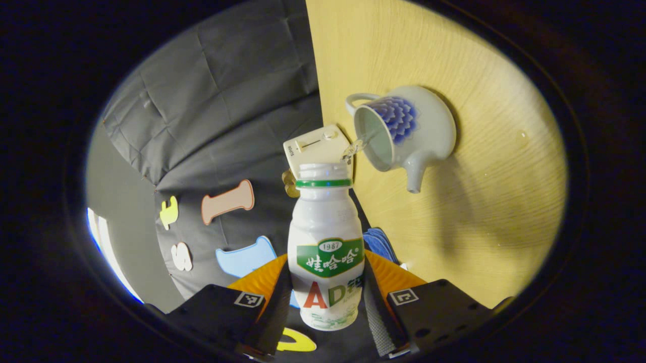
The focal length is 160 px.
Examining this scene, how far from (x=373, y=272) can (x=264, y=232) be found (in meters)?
0.547

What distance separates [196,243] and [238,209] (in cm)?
34.6

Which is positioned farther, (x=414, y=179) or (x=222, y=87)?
(x=222, y=87)

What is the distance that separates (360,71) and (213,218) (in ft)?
2.621

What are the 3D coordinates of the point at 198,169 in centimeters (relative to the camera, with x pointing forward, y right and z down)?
(72.4, -71.3, -9.5)

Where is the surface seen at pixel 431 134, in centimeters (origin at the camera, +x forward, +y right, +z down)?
(10.4, 8.8, -4.6)

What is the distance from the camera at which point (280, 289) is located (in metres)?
0.079

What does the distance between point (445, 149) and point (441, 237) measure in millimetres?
165

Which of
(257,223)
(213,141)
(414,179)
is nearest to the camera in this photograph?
(414,179)

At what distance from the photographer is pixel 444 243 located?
0.577 ft

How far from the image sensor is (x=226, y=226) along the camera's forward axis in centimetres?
58.2

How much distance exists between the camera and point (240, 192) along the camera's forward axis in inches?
25.26

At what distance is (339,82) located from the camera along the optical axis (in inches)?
11.83

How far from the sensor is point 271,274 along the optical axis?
94mm

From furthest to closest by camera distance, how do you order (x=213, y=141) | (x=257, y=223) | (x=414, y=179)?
1. (x=213, y=141)
2. (x=257, y=223)
3. (x=414, y=179)

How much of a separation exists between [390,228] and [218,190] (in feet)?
2.439

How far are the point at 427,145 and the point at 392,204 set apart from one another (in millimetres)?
263

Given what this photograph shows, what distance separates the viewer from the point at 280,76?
491 mm

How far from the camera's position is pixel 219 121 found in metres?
0.577

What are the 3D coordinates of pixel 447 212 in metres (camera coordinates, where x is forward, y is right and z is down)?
(0.164, 0.165, 0.043)

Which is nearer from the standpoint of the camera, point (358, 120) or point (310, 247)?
point (310, 247)

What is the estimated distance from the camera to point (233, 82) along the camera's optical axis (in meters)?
0.480
